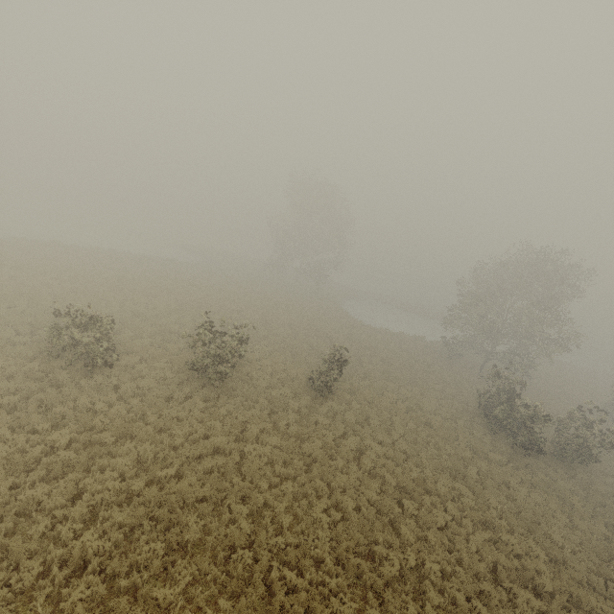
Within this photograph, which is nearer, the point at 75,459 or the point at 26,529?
the point at 26,529

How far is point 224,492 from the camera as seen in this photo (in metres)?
10.5

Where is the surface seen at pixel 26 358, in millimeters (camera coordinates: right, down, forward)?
(-12918, 2363, 14133)

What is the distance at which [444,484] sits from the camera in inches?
561

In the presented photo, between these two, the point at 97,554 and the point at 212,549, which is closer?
the point at 97,554

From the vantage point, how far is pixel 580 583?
458 inches

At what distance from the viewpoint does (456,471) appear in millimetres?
15930

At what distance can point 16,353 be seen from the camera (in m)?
14.0

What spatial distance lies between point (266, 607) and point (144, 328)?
666 inches

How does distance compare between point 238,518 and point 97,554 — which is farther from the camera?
point 238,518

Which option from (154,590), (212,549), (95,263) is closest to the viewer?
(154,590)

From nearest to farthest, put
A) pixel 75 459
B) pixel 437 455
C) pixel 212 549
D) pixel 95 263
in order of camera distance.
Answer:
pixel 212 549 < pixel 75 459 < pixel 437 455 < pixel 95 263

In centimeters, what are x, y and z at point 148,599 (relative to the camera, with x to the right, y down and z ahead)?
(-382, 704, 739)

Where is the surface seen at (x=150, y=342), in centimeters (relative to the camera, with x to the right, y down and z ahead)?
(-968, 222, 1894)

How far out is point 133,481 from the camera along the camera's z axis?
985cm

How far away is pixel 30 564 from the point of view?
7137 mm

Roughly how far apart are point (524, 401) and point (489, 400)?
100 inches

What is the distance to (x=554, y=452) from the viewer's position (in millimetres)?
19719

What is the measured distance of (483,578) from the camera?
33.4 feet

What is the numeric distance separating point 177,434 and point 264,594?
6.28m

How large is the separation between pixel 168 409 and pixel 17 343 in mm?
8383

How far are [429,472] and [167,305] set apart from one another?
22439 millimetres
